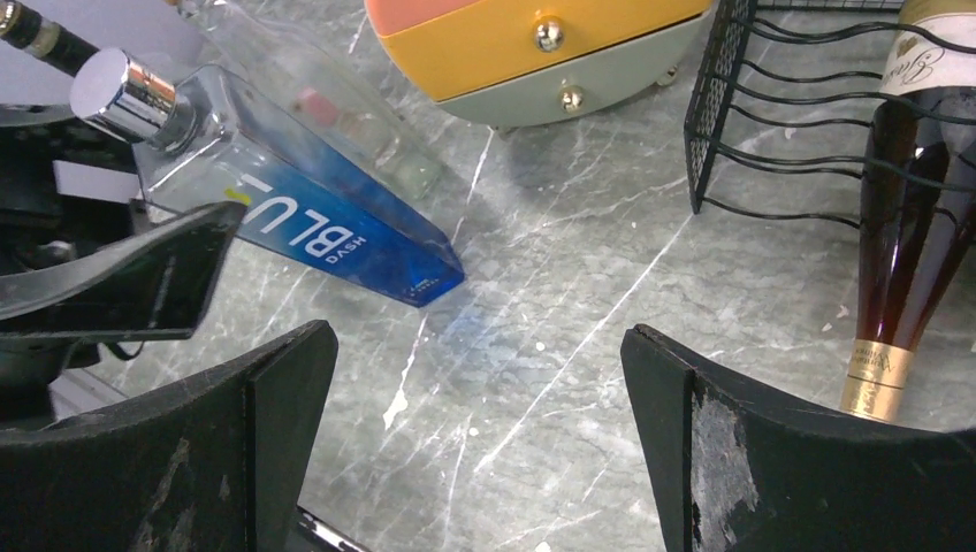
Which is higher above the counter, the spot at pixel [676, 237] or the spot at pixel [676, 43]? The spot at pixel [676, 43] is higher.
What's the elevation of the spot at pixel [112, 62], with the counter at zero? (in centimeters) Its height is 30.8 cm.
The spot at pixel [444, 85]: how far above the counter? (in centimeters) Its height is 11.3 cm.
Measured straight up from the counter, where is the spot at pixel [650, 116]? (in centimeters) Its height is 0.0 cm.
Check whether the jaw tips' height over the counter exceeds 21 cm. yes
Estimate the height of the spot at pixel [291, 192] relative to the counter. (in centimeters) Its height is 22.0 cm.
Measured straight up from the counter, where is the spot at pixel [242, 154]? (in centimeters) Its height is 25.8 cm.
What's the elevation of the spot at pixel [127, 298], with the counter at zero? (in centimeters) It's 26.1 cm up.
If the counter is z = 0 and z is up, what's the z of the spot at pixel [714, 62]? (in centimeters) Its height is 13.3 cm.
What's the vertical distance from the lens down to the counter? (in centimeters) The camera is at 41.8 cm.
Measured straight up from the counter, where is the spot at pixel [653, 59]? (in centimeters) It's 6.8 cm up.
